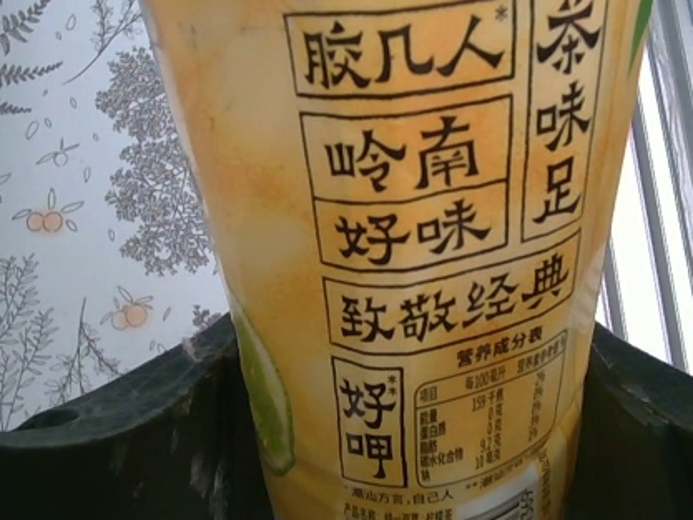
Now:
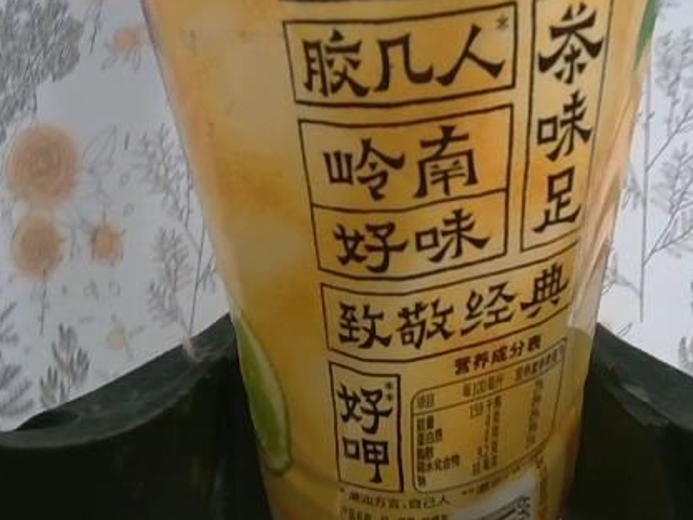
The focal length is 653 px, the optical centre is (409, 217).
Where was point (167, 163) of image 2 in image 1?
out of view
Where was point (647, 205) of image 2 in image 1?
hidden
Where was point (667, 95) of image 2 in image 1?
hidden
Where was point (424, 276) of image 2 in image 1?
moved
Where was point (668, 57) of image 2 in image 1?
hidden
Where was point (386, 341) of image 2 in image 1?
moved
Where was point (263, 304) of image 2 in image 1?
on the gripper
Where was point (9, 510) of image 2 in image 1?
on the gripper
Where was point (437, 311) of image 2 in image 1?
moved
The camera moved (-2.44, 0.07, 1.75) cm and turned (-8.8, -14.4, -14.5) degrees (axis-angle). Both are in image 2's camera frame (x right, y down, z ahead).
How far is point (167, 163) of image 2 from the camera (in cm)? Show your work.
Match in image 1: out of view, so can't triangulate
Depth by eye ≈ 32.5 cm
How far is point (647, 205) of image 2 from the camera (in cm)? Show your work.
Match in image 1: hidden, so can't triangulate
Depth by eye ≈ 29.8 cm
